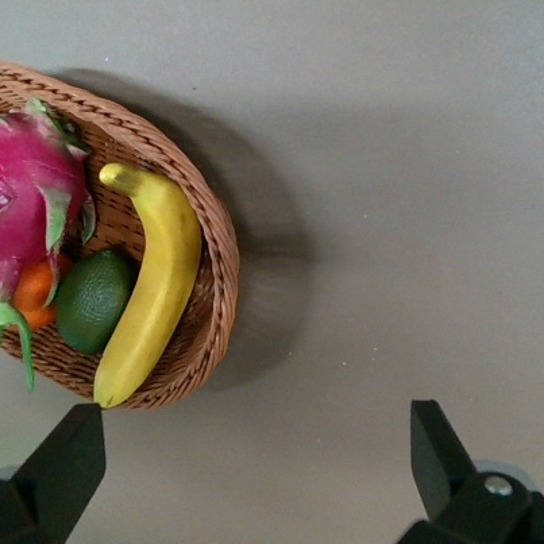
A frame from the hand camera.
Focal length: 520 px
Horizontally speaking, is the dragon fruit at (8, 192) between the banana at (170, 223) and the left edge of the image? Yes.
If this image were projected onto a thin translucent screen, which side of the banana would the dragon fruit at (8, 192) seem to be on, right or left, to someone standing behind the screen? Right.
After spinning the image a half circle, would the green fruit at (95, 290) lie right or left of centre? Right.
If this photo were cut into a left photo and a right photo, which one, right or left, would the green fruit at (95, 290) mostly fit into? Left.
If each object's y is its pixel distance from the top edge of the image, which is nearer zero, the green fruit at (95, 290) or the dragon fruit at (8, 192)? The dragon fruit.
